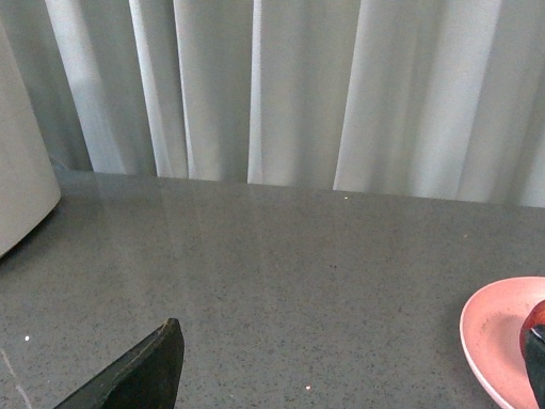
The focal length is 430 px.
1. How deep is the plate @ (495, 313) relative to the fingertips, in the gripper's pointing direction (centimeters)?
The plate @ (495, 313): 28.6 centimeters.
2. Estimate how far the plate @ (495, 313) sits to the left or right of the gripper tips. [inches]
It's 7.6 inches right.
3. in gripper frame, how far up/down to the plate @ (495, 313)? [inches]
You'd move 8.8 inches down.
